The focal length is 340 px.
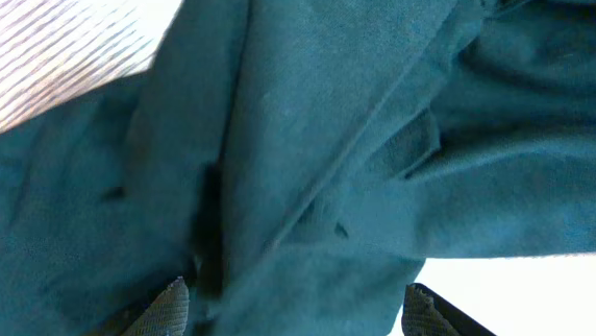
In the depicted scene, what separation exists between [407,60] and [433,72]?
2.9 cm

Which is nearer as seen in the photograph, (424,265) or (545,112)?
(545,112)

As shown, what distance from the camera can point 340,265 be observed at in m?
0.242

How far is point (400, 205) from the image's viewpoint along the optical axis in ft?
0.652

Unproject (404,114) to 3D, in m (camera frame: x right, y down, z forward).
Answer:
(0.050, -0.025, 0.159)

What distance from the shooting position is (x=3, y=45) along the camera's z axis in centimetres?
17.4

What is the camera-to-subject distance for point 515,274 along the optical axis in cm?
30.2

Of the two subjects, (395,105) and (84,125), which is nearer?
(395,105)

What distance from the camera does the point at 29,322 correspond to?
7.43 inches

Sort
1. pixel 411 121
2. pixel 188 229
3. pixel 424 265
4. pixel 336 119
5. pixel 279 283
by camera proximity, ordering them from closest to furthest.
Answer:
pixel 336 119 < pixel 411 121 < pixel 188 229 < pixel 279 283 < pixel 424 265

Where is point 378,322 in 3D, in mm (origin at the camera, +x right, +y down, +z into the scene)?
(62, 118, 255)

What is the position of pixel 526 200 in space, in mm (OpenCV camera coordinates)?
(125, 18, 184)

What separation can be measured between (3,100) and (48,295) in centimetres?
10.9

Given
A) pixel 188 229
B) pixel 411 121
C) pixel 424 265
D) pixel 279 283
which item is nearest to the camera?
pixel 411 121

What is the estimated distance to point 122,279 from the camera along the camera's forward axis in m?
0.193

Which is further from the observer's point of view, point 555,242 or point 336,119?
point 555,242

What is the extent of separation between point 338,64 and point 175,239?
0.420 feet

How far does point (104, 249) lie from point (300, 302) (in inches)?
5.13

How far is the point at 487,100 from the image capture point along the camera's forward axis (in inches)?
7.05

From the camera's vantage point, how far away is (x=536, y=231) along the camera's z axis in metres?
0.189

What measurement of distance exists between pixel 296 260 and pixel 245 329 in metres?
0.060

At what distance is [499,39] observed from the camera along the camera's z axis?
172 millimetres

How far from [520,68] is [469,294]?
20.6 cm
